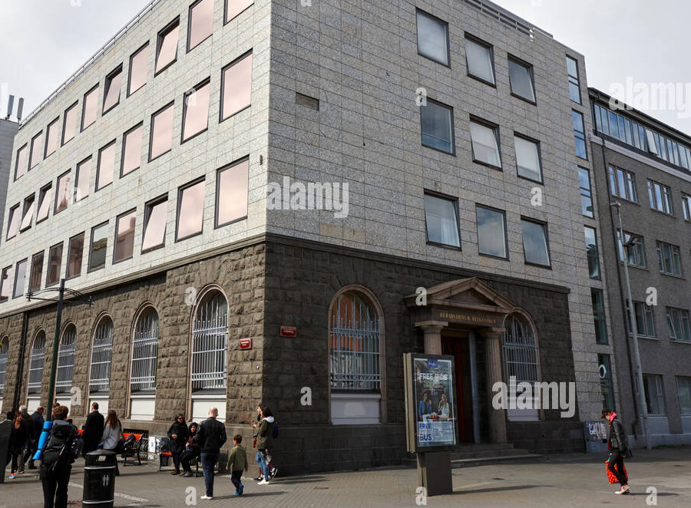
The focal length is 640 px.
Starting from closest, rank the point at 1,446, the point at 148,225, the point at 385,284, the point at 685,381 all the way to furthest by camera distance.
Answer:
the point at 1,446, the point at 385,284, the point at 148,225, the point at 685,381

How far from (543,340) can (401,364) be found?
7.79 metres

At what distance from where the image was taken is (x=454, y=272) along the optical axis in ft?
74.8

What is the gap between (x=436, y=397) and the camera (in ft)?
47.2

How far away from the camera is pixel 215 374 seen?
62.9 feet

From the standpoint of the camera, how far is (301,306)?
717 inches

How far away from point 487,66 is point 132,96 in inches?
594

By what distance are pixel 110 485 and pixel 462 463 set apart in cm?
1143

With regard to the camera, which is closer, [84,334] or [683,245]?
[84,334]

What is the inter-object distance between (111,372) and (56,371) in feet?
15.2

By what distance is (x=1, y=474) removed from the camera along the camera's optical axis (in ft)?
52.5

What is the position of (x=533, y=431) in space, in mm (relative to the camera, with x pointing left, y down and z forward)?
(-6805, 6428, 24033)

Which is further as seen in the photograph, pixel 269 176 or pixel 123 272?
pixel 123 272

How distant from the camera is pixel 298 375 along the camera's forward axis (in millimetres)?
17680

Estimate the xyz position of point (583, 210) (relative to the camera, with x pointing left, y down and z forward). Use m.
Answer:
(-11.01, -2.03, 30.51)

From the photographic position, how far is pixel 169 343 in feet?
69.1

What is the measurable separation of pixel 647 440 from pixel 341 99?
2205 centimetres

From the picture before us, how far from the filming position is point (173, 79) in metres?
24.2

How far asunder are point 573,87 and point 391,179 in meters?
15.8

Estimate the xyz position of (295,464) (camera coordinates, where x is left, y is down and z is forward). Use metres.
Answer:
(1.31, 5.50, 16.98)

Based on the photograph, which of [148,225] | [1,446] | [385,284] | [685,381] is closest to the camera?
[1,446]

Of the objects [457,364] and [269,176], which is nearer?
[269,176]

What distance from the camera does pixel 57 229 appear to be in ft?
101
